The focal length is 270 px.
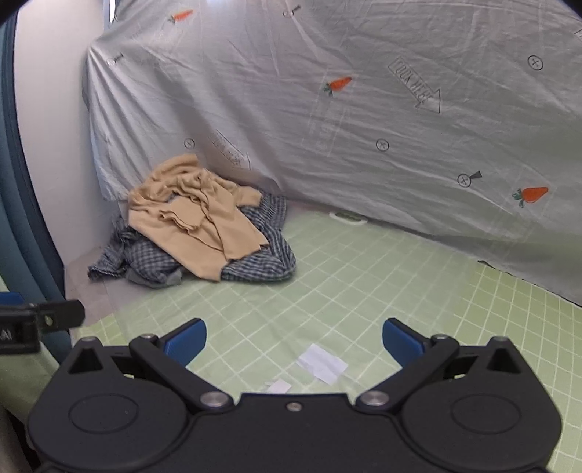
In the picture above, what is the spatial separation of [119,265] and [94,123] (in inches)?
13.68

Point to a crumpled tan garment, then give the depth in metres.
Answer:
(196, 218), 0.521 metres

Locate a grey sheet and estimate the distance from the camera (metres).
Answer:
[364, 108], 0.530 metres

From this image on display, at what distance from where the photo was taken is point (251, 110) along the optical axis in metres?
0.65

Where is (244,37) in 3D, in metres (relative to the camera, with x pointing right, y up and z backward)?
(-0.123, 0.521, -0.571)

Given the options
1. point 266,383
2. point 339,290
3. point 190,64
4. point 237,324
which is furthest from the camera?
point 190,64

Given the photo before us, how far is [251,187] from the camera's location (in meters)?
0.67

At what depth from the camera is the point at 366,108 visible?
527mm

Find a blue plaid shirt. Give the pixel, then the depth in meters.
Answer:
(262, 255), 0.494 meters

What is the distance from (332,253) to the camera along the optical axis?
52.7 centimetres

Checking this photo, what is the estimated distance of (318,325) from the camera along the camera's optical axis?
1.221ft

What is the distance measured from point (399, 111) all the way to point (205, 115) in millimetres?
461

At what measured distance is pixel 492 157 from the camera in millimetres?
382

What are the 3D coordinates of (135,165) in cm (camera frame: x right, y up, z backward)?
(-38.4, 17.9, -58.2)

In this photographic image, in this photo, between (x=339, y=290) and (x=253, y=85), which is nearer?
(x=339, y=290)

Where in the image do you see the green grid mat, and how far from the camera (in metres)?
[364, 277], 0.454 metres

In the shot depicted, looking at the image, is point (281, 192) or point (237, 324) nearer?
point (237, 324)

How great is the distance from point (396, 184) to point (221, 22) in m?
0.62

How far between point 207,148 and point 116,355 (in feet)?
2.25

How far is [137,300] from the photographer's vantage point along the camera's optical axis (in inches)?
17.17

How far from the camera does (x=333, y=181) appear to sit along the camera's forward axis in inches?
25.04
